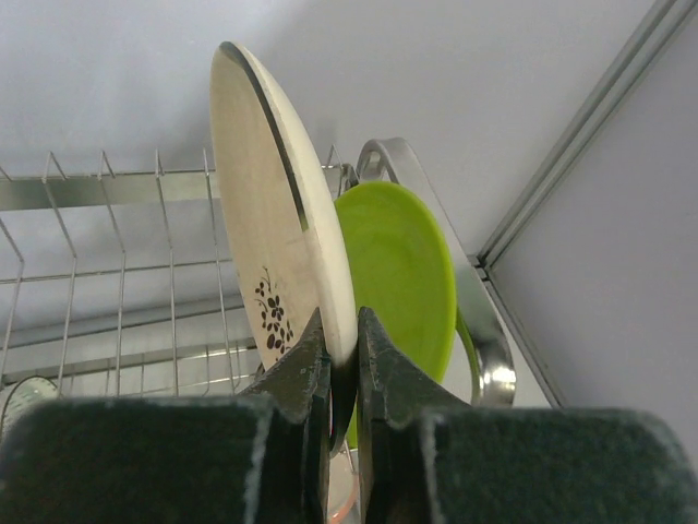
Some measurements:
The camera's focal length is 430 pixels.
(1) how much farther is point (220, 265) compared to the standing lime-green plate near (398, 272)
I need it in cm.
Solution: 36
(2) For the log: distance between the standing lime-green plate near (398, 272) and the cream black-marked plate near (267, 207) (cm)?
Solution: 8
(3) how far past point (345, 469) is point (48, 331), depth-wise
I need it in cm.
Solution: 16
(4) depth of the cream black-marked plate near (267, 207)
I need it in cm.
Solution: 20
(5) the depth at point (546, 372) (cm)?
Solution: 71
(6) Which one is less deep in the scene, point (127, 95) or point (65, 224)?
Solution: point (127, 95)
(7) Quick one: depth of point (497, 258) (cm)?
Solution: 80
